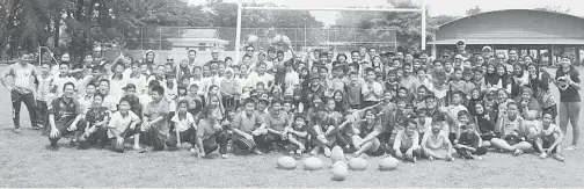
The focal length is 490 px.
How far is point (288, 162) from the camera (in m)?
5.254
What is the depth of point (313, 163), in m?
5.209
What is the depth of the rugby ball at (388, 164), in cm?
520.1
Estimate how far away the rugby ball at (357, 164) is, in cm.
518.0
